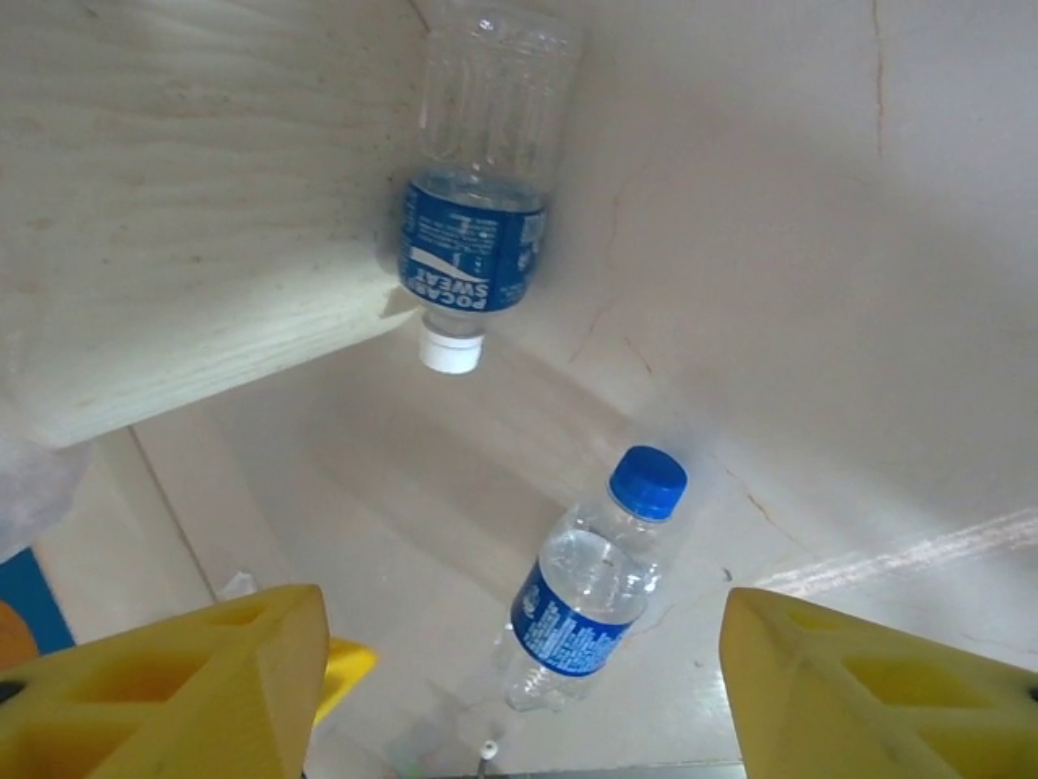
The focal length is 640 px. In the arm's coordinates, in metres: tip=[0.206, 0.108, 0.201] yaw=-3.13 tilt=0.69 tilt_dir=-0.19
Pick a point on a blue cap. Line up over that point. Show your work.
Blue cap: at (651, 479)
Where the gripper would land: (849, 346)
Gap right in the image ≈ -0.058 m
Gap up in the image ≈ -0.060 m
Image right, in the arm's axes = (cos(yaw), sin(yaw)) = (cos(-3.13), sin(-3.13)) = (-1.000, -0.012)
Image up, in the arm's axes = (-sin(yaw), cos(yaw)) = (0.012, -1.000)
Move = gap right × image right + gap up × image up = -0.058 × (-1.000, -0.012) + (-0.060) × (0.012, -1.000) = (0.057, 0.061) m
New position = tip + move = (0.206, 0.108) + (0.057, 0.061) = (0.263, 0.169) m
Length of the move = √(0.057² + 0.061²) = 0.083 m
Lined up before moving (within 0.02 m)? 0.083 ≥ 0.02, so no
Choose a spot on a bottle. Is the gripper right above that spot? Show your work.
Bottle: at (503, 60)
Where the gripper would land: (849, 346)
Gap right in the image ≈ -0.122 m
Gap up in the image ≈ 0.099 m
Image right, in the arm's axes = (cos(yaw), sin(yaw)) = (cos(-3.13), sin(-3.13)) = (-1.000, -0.012)
Image up, in the arm's axes = (-sin(yaw), cos(yaw)) = (0.012, -1.000)
Move = gap right × image right + gap up × image up = -0.122 × (-1.000, -0.012) + 0.099 × (0.012, -1.000) = (0.123, -0.098) m
New position = tip + move = (0.206, 0.108) + (0.123, -0.098) = (0.329, 0.010) m
Length of the move = √(0.123² + (-0.098)²) = 0.157 m
Lined up (within 0.02 m)? 0.157 ≥ 0.02, so no
